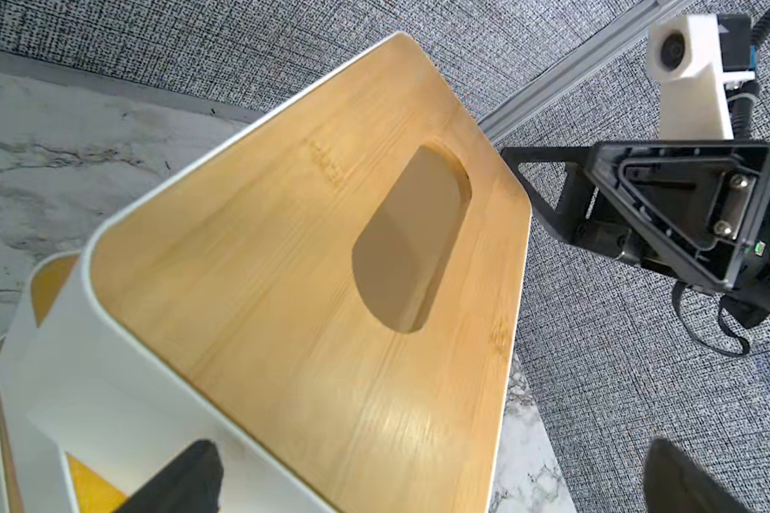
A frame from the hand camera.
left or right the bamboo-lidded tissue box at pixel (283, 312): left
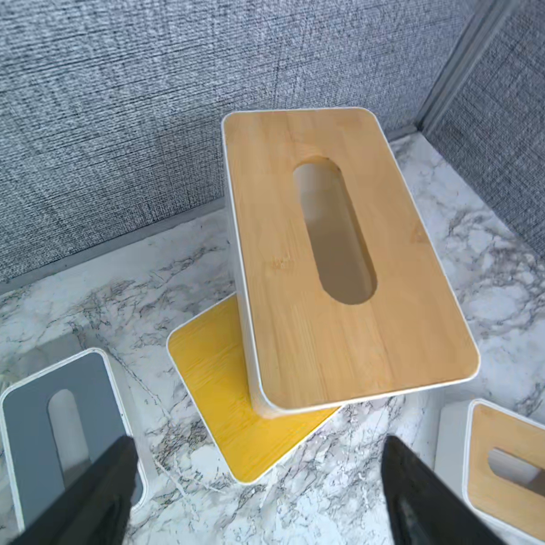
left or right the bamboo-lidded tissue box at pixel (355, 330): right
